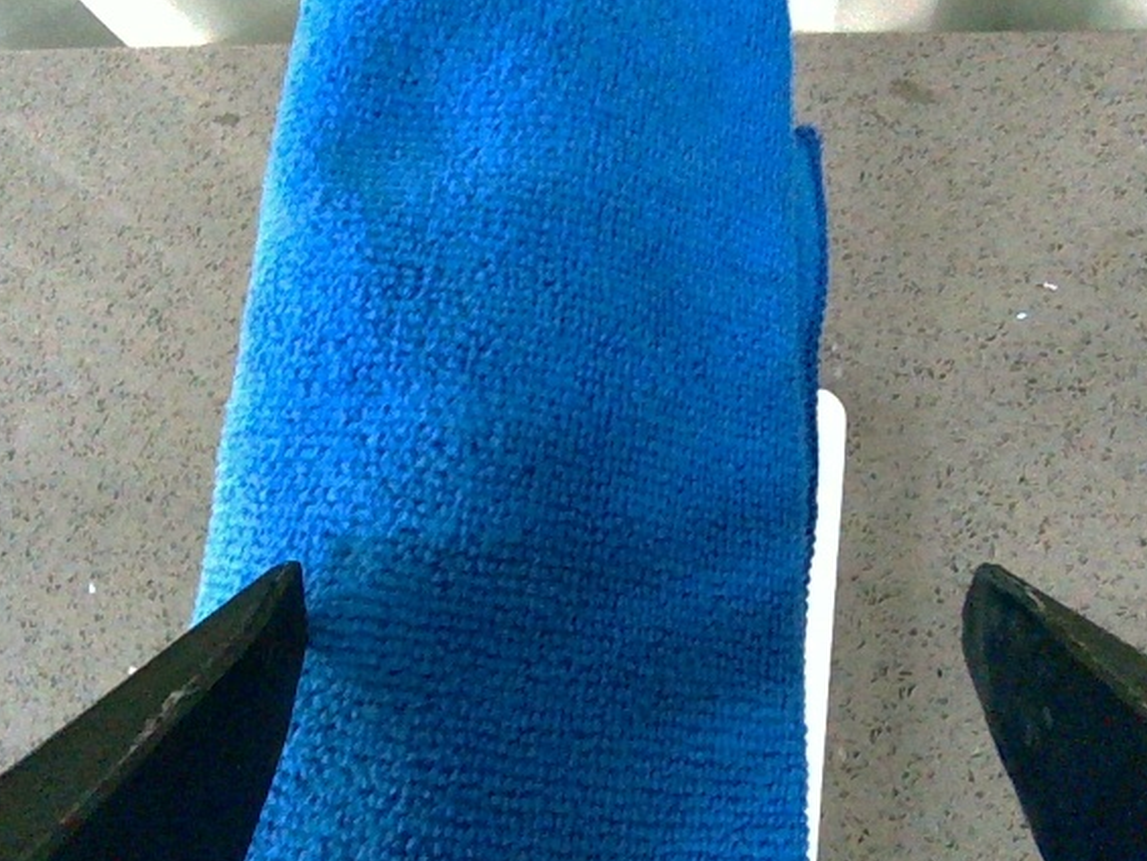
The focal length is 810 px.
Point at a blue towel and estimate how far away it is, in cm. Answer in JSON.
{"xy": [518, 429], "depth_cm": 10.7}
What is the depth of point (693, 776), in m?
0.104
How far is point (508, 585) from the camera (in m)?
0.103
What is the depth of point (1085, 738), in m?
0.080
